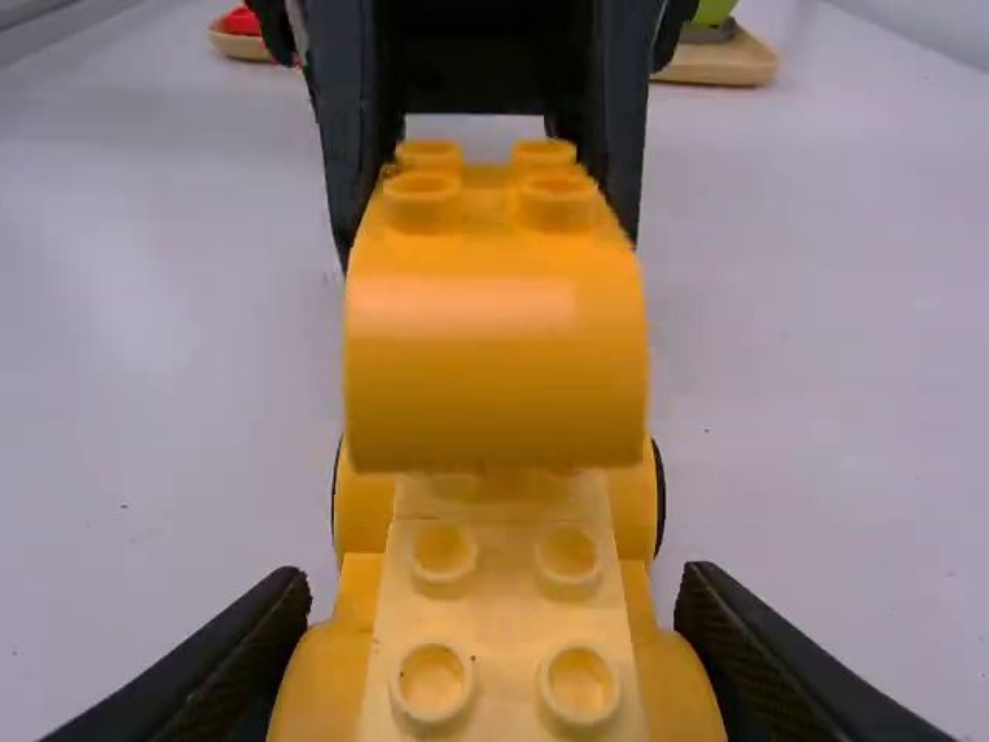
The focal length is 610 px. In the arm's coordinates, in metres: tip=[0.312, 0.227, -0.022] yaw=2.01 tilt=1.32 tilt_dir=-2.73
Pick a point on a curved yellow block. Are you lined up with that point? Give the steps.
Curved yellow block: at (495, 357)
Spot straight below the gripper: (500, 600)
Gap right in the image ≈ -0.004 m
Gap up in the image ≈ -0.003 m
Image right, in the arm's axes = (cos(yaw), sin(yaw)) = (cos(2.01), sin(2.01)) = (-0.425, 0.905)
Image up, in the arm's axes = (-sin(yaw), cos(yaw)) = (-0.905, -0.425)
Move = gap right · image right + gap up · image up = -0.004 · (-0.425, 0.905) + (-0.003) · (-0.905, -0.425) = (0.004, -0.002) m
Goal = tip + move = (0.312, 0.227) + (0.004, -0.002) = (0.316, 0.225) m
Distance to move = √(0.004² + (-0.002)²) = 0.004 m
Lined up (within 0.02 m)? 0.004 < 0.02, so yes
